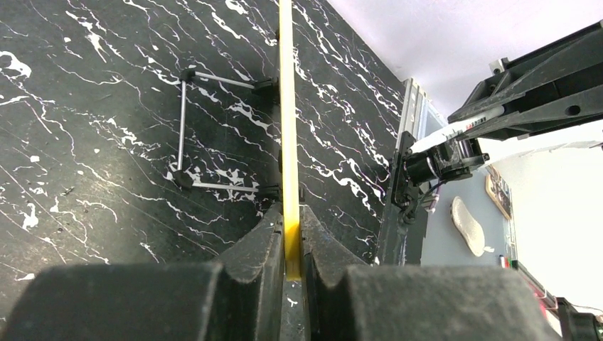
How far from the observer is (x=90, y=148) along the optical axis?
301 millimetres

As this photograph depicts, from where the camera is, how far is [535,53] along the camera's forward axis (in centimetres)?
26.4

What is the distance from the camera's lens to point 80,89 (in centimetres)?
31.2

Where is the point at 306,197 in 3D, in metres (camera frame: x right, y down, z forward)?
(0.016, 0.036, 0.457)

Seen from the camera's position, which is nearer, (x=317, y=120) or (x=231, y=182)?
(x=231, y=182)

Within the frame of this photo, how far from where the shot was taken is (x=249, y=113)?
437 millimetres

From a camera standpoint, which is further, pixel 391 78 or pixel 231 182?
pixel 391 78

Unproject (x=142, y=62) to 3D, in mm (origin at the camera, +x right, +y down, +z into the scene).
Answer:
(-182, -132, 361)

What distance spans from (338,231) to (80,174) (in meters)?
0.34

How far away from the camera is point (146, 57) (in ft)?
1.21

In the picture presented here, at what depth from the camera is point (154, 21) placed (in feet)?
1.27

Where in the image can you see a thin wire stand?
[182, 128]

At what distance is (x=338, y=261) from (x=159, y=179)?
302mm

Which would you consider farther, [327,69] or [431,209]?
[431,209]

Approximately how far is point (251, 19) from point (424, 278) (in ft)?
1.78

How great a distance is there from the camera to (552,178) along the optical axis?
1.01m

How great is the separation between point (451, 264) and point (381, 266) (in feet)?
2.38

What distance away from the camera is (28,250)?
0.824 ft
